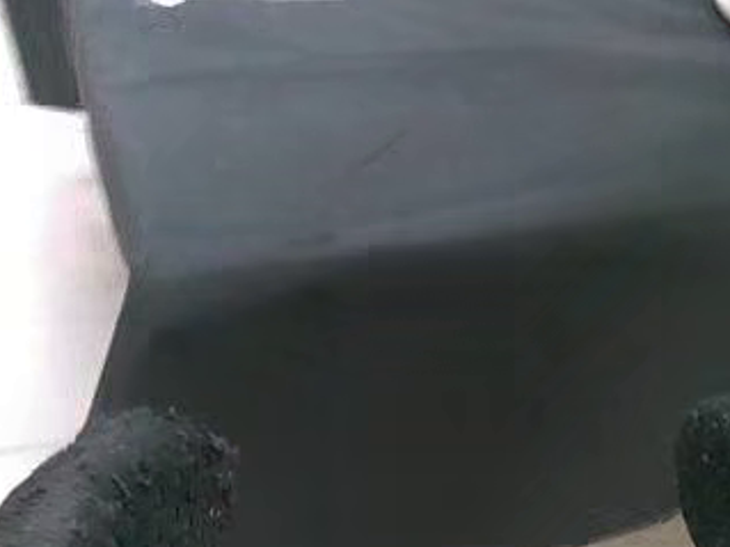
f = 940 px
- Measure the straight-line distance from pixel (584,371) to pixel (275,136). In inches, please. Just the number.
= 4.0
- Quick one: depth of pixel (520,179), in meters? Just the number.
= 0.232
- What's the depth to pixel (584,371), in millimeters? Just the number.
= 247
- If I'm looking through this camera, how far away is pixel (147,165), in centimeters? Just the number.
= 22.9
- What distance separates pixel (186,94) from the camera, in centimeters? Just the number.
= 25.3
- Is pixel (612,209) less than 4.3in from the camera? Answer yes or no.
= No.
